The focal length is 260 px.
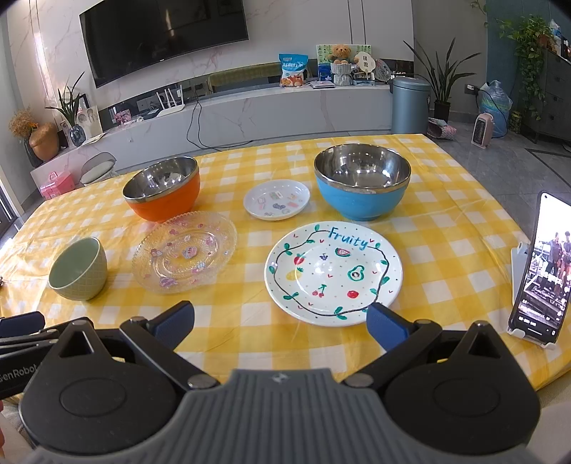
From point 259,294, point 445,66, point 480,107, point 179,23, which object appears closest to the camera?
point 259,294

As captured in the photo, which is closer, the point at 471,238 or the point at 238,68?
the point at 471,238

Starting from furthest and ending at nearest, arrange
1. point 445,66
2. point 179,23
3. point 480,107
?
point 480,107 > point 445,66 > point 179,23

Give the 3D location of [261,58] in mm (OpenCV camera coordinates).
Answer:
(-132, -1243, 1516)

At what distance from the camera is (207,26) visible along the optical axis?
1.27 m

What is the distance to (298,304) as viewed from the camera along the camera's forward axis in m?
0.25

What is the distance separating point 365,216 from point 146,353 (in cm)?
30.2

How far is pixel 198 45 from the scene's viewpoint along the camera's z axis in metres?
1.36

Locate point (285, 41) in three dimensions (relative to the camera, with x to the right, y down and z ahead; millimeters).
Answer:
(30, -1335, 1437)

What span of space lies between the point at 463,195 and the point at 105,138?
2115 mm

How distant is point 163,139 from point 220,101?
471 mm

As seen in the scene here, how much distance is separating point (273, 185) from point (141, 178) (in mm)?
226

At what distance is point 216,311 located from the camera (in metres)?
0.27

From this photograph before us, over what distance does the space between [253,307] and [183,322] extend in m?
0.16

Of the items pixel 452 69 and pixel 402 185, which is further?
pixel 452 69

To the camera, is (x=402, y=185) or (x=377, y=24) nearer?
(x=402, y=185)

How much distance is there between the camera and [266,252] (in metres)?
0.32

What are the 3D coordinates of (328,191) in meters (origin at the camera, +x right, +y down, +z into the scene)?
(0.056, -0.059, 0.313)

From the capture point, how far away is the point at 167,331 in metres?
0.10

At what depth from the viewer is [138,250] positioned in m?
0.36

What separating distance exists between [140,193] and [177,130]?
144.9 cm

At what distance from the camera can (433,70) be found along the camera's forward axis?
1375mm

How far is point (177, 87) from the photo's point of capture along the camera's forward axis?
1.58 m
